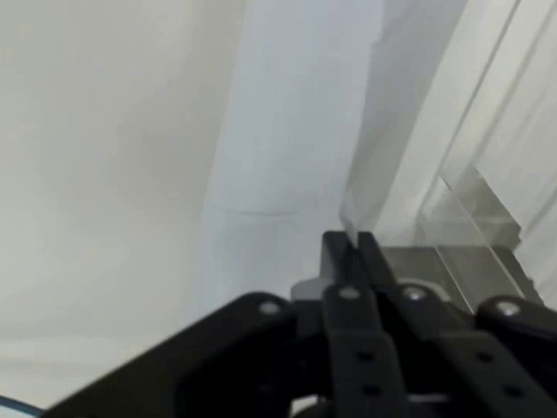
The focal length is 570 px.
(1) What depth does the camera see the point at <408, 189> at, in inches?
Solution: approximately 20.2 in
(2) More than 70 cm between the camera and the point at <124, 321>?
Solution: no
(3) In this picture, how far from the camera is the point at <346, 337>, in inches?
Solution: approximately 4.1 in
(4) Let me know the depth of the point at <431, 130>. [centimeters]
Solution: approximately 47.3 cm
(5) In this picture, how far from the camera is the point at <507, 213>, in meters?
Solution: approximately 0.476 m
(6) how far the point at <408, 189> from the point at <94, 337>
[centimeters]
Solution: approximately 33.6 cm
